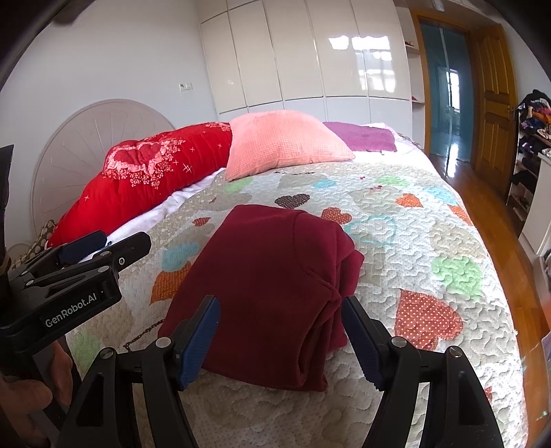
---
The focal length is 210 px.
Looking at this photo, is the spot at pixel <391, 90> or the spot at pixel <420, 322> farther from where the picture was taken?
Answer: the spot at pixel <391, 90>
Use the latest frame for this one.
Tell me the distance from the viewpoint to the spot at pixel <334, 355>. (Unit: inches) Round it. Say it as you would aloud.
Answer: seven inches
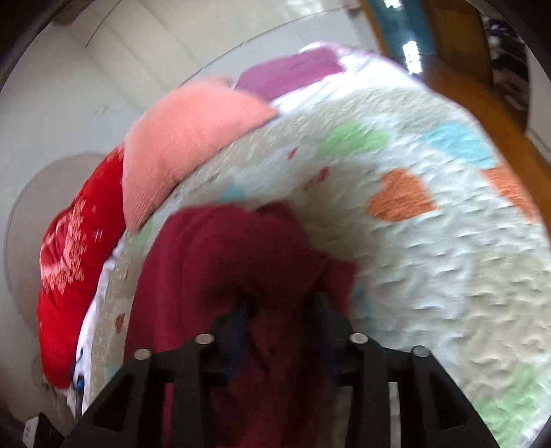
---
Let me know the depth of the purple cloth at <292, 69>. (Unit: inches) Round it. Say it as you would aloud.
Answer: eighteen inches
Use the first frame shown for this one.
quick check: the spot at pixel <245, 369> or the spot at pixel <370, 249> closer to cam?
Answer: the spot at pixel <245, 369>
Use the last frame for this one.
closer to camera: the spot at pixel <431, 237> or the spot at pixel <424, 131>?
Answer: the spot at pixel <431, 237>
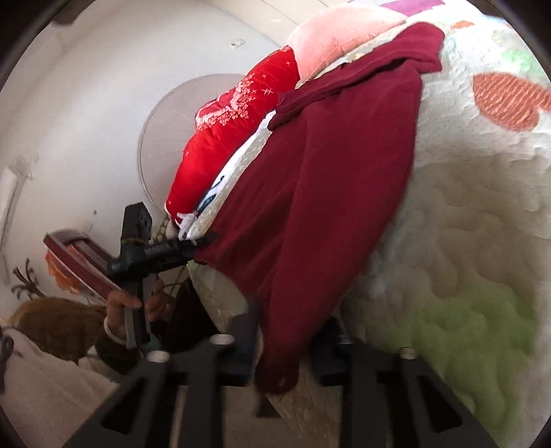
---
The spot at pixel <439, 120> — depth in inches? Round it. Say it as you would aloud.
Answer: four inches
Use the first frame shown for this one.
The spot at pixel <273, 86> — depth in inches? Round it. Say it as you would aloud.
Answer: sixty-seven inches
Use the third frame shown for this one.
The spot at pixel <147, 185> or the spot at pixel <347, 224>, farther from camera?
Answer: the spot at pixel <147, 185>
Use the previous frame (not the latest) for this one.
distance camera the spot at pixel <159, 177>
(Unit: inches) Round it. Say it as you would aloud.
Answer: fourteen inches
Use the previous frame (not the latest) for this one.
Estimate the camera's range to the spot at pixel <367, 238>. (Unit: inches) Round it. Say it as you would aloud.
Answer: six inches
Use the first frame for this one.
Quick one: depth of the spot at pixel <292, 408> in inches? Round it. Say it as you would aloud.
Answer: six inches
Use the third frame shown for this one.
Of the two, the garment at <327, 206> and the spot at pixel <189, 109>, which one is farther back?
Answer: the spot at pixel <189, 109>
